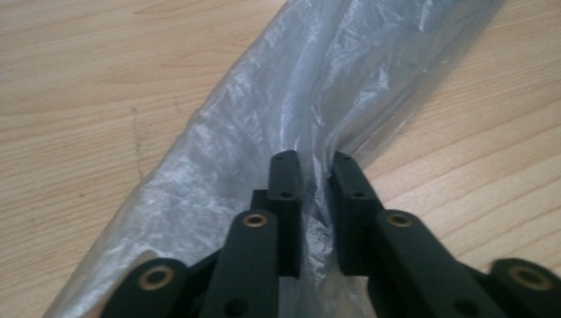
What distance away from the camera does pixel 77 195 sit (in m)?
0.116

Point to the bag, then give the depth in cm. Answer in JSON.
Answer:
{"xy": [318, 100], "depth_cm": 12.0}

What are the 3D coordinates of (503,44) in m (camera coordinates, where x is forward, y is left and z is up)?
(0.155, -0.121, 0.062)

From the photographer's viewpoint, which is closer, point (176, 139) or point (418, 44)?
point (176, 139)

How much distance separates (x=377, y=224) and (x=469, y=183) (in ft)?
0.228

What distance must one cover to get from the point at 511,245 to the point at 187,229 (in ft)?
0.373

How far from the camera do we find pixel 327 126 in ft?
0.368

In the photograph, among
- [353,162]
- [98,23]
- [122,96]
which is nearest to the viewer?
[353,162]

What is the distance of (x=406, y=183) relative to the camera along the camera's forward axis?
115 millimetres

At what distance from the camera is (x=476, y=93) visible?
0.138 meters

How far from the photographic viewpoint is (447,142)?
0.124 metres

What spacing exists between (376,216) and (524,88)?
126mm

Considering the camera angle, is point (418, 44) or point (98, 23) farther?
point (98, 23)

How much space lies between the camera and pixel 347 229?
77 mm

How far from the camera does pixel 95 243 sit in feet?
0.313

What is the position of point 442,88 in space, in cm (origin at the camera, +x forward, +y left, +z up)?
(13.7, -7.7, 3.4)

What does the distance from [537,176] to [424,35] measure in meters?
0.085

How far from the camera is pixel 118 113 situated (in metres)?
0.137
